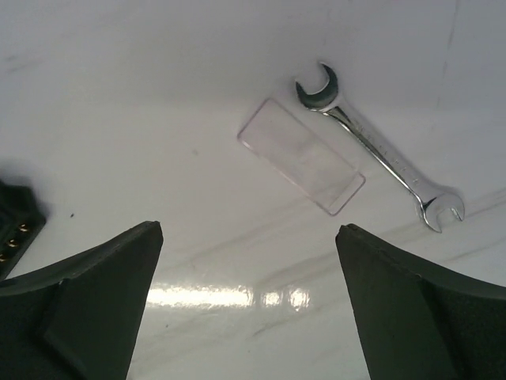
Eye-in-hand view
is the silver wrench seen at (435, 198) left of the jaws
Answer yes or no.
No.
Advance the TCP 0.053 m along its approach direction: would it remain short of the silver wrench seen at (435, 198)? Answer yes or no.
Yes.
